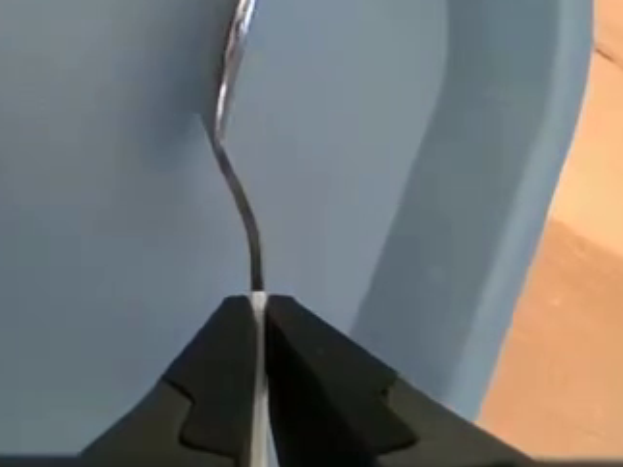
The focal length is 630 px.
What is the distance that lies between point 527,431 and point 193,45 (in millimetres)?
132

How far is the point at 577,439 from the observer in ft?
0.619

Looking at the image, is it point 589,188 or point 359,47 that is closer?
point 359,47

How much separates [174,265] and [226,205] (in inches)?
0.64

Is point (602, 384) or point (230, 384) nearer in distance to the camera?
point (230, 384)

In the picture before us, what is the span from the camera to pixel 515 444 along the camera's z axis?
177 mm

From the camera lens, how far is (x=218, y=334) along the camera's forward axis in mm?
85

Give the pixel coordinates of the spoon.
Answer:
(238, 39)

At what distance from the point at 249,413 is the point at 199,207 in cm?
6.7

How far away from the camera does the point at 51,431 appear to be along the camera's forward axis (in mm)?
114

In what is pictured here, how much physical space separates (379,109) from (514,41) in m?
0.032

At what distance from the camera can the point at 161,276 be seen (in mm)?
122

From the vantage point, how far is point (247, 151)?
129 mm

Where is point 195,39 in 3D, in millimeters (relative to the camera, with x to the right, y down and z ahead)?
(-23, -39, 122)

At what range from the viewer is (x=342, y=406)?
0.224 ft

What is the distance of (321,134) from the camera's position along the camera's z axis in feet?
0.450

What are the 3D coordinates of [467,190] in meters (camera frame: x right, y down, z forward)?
(0.033, -0.010, 0.145)

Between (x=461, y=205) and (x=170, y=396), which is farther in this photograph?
(x=461, y=205)
